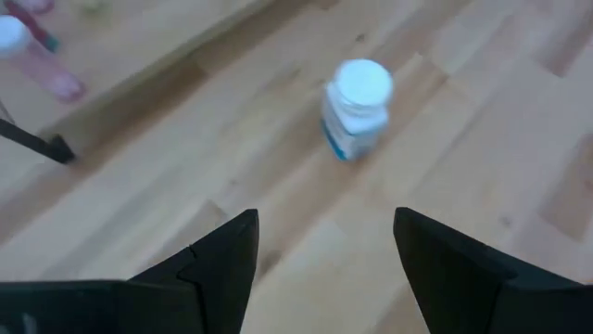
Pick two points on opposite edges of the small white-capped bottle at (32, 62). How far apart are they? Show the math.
Real span ≈ 2.2 cm
Endpoints: (24, 72), (46, 49)
Span in the image = √((46 - 24)² + (72 - 49)²) = 32 px
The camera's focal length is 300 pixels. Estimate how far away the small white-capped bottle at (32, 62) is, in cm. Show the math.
Depth = focal length × real span / span in the image = 300 × 2.2 / 32 = 20.6 cm
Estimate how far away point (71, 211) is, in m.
0.256
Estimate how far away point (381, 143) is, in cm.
28.6
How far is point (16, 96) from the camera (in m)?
0.241
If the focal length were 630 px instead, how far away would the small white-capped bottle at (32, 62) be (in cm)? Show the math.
Depth = focal length × real span / span in the image = 630 × 2.2 / 32 = 43.3 cm
